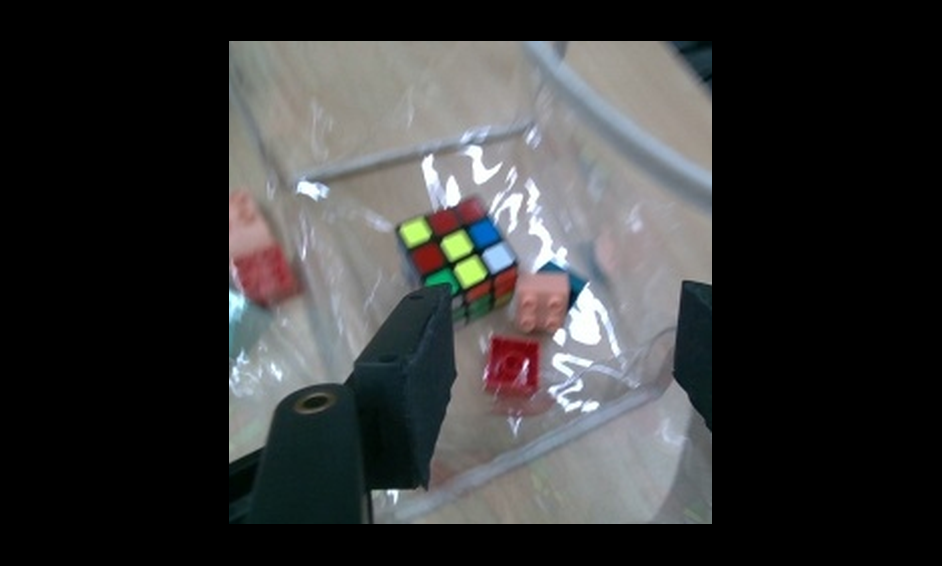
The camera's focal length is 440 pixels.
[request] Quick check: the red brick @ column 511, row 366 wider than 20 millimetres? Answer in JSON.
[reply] {"value": true}
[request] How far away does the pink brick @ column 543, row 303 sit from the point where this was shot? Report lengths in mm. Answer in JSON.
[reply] {"value_mm": 281}
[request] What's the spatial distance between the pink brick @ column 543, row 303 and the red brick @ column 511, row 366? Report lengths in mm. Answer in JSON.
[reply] {"value_mm": 44}
